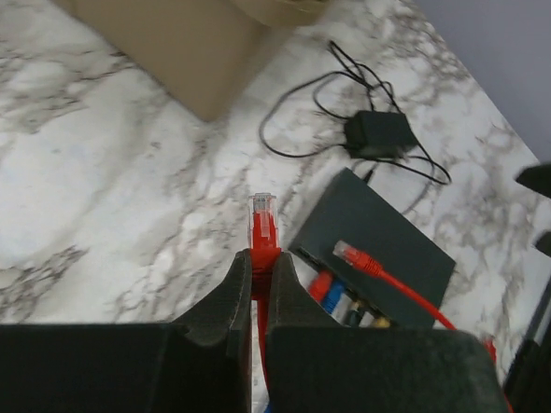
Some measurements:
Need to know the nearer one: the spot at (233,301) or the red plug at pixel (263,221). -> the spot at (233,301)
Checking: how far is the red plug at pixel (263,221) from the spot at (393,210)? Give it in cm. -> around 25.6 centimetres
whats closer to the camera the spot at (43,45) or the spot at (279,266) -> the spot at (279,266)
